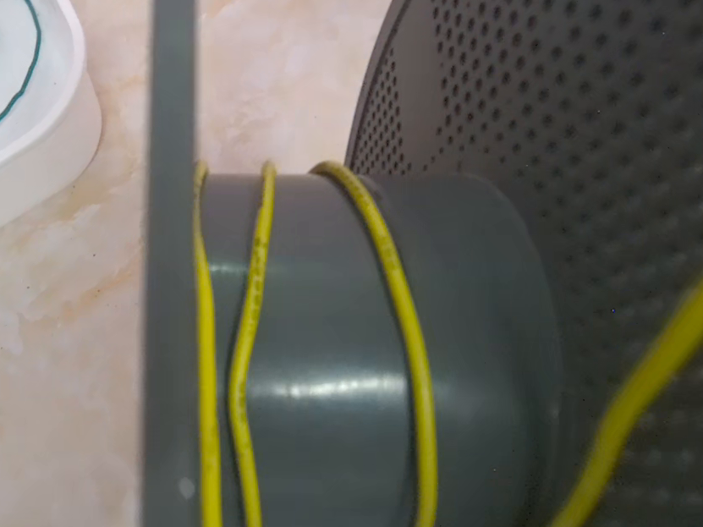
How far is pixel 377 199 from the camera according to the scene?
12.2 cm

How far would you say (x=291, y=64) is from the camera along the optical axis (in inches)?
13.07

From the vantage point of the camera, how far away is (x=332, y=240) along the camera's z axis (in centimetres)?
10.9

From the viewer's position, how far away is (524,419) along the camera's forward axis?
0.351 feet

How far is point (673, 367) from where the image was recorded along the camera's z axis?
0.088m

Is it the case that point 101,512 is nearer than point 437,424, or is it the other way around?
point 437,424

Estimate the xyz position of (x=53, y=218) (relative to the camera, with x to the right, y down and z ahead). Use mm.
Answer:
(-165, -24, 289)

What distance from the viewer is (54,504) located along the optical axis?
9.48 inches

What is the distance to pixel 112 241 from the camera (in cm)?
28.7

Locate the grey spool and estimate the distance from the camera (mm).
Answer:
[341, 374], 101 mm

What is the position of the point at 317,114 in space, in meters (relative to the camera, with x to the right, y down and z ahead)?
(-0.021, -0.075, 0.322)

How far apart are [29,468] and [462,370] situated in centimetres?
23.5

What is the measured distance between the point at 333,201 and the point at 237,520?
0.193 ft

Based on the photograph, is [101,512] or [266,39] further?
[266,39]

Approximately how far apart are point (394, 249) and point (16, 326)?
244 millimetres

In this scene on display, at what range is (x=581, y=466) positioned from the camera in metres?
0.102

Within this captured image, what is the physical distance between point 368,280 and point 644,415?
41mm
